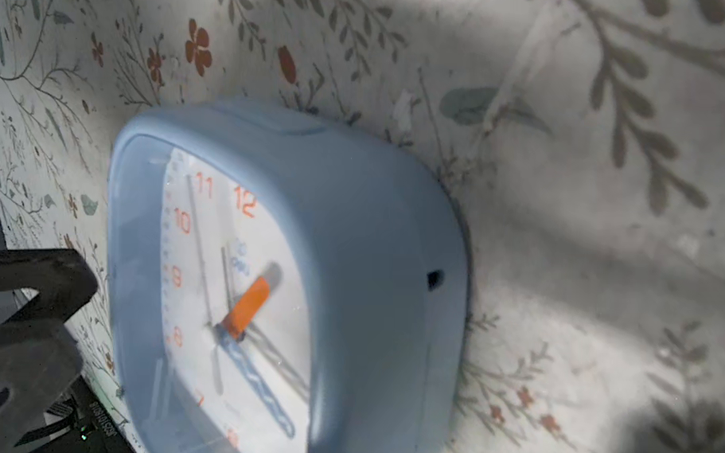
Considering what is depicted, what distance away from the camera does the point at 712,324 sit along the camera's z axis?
0.265 ft

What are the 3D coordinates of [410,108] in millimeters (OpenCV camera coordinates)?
(11, -24, 114)

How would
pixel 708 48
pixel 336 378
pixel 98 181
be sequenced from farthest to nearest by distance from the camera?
1. pixel 98 181
2. pixel 336 378
3. pixel 708 48

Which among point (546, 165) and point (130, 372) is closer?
point (546, 165)

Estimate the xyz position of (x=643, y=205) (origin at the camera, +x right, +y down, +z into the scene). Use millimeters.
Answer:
(45, -3, 83)

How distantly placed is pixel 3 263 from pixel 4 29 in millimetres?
270

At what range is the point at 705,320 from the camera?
81 mm

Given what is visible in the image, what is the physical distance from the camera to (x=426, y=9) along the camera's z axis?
0.103 m

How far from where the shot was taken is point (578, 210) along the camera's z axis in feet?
0.301

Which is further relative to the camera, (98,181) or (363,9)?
(98,181)

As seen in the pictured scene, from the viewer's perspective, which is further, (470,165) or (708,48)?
(470,165)

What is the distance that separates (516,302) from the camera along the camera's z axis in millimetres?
108

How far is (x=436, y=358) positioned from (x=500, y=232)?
28 mm

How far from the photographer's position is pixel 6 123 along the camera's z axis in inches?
17.31

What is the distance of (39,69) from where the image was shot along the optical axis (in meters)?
0.325

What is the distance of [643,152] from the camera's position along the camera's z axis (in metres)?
0.080

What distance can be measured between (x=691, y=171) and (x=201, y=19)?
0.477 feet

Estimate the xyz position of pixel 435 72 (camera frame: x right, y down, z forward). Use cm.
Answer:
(1.5, -2.9, 10.6)

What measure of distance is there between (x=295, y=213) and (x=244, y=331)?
0.273ft

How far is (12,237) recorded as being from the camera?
1.892 ft

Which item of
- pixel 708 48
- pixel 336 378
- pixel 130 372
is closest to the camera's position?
pixel 708 48

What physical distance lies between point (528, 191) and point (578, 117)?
0.017m
